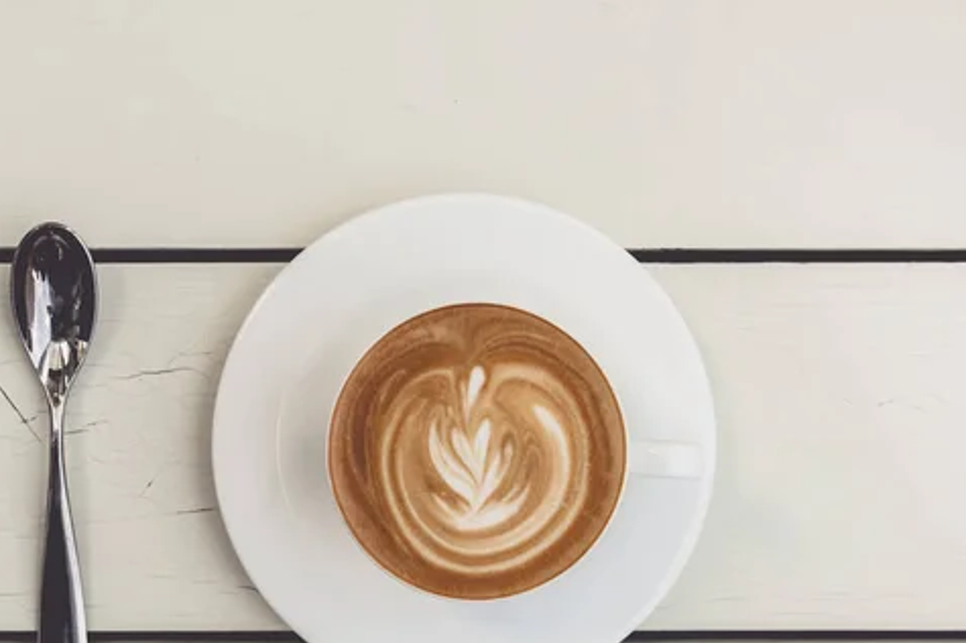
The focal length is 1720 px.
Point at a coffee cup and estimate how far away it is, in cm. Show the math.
Location: (485, 450)
Edge pixels: (326, 446), (700, 462)
Span in pixels = √((700 - 326)² + (462 - 446)²) = 374 px
Real span ≈ 10.9 cm
Distance = focal length · real span / span in pixels = 1720 · 10.9 / 374 = 50.1 cm
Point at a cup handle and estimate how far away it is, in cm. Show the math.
Location: (666, 460)
Edge pixels: (629, 454), (702, 462)
Span in pixels = √((702 - 629)² + (462 - 454)²) = 73 px
Real span ≈ 2.1 cm
Distance = focal length · real span / span in pixels = 1720 · 2.1 / 73 = 49.5 cm
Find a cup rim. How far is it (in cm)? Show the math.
Location: (617, 483)
Edge pixels: (328, 418), (625, 491)
Span in pixels = √((625 - 328)² + (491 - 418)²) = 306 px
Real span ≈ 8.8 cm
Distance = focal length · real span / span in pixels = 1720 · 8.8 / 306 = 49.5 cm
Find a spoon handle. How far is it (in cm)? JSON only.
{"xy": [59, 576], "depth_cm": 53.9}
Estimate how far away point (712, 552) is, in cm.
54.7
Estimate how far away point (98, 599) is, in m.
0.549
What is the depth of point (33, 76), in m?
0.541
